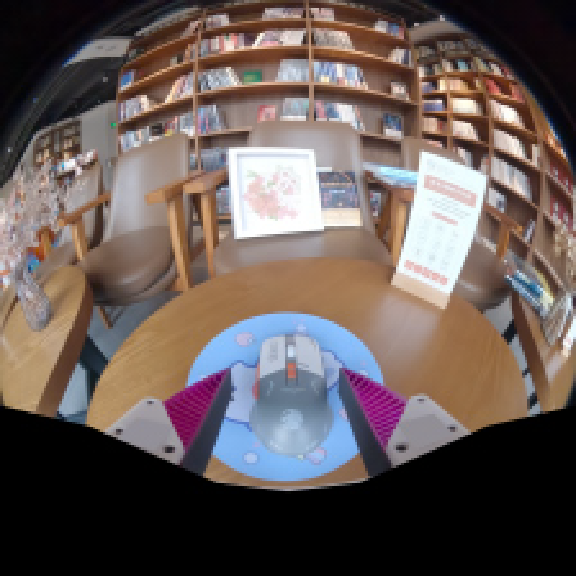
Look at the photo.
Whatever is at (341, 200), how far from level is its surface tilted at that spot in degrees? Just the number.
55

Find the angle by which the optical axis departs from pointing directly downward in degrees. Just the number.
51

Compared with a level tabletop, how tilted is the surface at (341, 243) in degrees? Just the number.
2

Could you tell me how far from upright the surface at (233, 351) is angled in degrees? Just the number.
89

